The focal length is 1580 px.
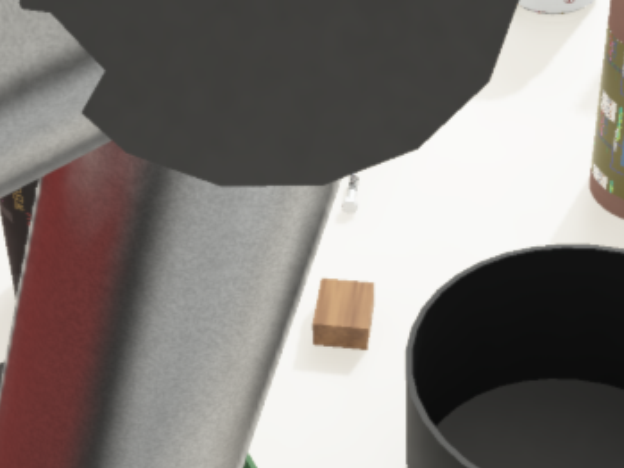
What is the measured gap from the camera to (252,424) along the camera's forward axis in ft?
1.606

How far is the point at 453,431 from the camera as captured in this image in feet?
2.733

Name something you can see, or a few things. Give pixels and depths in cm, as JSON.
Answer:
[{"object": "block", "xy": [344, 313], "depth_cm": 88.1}, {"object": "pot", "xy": [601, 429], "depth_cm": 83.4}]

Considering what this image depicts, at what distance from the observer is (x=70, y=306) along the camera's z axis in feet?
1.424

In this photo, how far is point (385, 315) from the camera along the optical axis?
90.3cm

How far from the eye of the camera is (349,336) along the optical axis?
2.879 ft

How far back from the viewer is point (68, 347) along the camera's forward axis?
1.453ft

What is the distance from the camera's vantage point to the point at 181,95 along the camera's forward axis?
354mm
